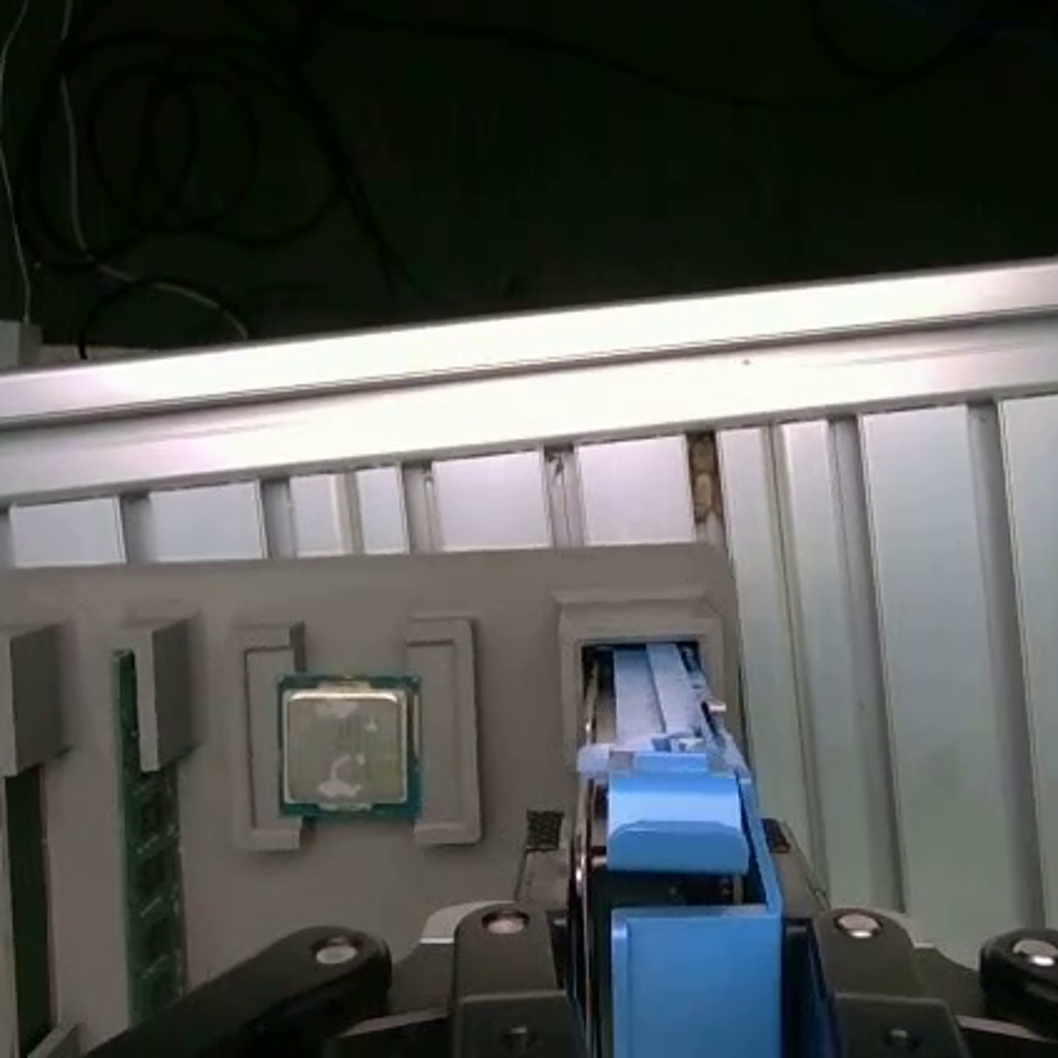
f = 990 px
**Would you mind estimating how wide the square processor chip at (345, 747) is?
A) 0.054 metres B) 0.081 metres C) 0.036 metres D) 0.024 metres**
C

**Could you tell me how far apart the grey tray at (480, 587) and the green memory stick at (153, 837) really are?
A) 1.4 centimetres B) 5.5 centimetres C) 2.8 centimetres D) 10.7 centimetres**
D

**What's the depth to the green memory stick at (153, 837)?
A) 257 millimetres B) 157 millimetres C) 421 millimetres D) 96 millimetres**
A

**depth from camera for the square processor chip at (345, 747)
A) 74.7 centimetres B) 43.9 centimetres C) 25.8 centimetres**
C

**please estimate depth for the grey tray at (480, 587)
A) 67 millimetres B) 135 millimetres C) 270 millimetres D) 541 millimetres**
C

